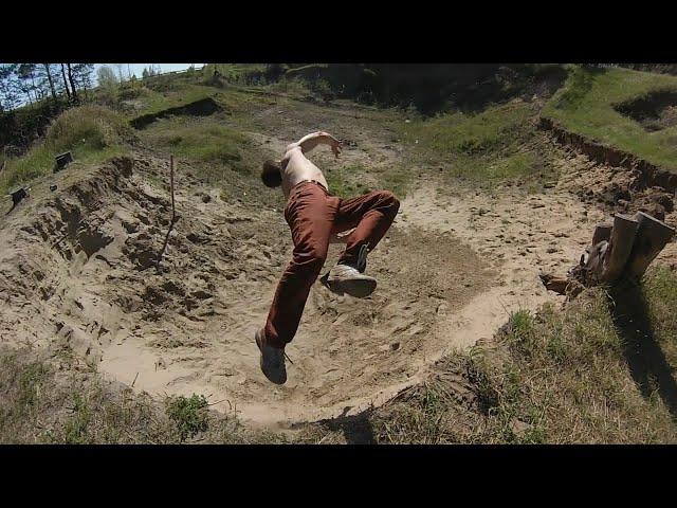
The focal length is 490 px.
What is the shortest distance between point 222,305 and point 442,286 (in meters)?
2.99

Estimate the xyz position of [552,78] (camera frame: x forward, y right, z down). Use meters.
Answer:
(15.08, 6.59, -5.38)

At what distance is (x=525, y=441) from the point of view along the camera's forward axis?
3.23m

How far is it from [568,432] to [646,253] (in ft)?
6.81

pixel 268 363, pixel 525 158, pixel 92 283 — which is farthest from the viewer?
pixel 525 158

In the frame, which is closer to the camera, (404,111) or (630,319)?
(630,319)

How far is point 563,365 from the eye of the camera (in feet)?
12.9

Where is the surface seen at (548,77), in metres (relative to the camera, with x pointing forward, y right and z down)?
(15.32, 6.56, -5.50)

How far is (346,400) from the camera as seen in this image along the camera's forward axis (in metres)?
4.38

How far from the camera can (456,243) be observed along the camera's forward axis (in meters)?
8.09

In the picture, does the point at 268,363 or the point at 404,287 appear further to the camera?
the point at 404,287

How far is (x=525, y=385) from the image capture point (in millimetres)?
3701

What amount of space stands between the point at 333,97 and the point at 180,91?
266 inches

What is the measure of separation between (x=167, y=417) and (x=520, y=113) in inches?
519

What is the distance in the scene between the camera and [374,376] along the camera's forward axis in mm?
4848

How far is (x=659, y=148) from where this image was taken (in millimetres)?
8484

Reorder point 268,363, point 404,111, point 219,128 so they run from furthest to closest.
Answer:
point 404,111 > point 219,128 > point 268,363

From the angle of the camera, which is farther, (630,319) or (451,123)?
(451,123)

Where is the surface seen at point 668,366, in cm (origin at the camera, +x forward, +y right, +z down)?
(406, 273, 93)

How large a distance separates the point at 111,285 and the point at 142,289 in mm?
368

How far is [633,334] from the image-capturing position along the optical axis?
434cm

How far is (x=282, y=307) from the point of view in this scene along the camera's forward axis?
3352mm

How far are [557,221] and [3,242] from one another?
25.5 ft
